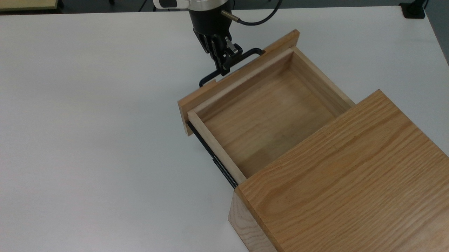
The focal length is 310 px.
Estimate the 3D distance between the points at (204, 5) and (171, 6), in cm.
6.1
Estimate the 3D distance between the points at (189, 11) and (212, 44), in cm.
7.9
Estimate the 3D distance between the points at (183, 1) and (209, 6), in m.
0.04
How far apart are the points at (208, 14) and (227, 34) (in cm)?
5.7
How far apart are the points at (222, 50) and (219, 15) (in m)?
0.09
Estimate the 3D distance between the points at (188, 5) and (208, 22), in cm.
4.6
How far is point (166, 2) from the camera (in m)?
0.52
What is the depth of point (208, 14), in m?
0.53
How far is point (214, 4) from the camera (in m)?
0.51
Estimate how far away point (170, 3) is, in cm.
52.3
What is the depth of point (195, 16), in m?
0.54
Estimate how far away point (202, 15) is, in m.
0.53
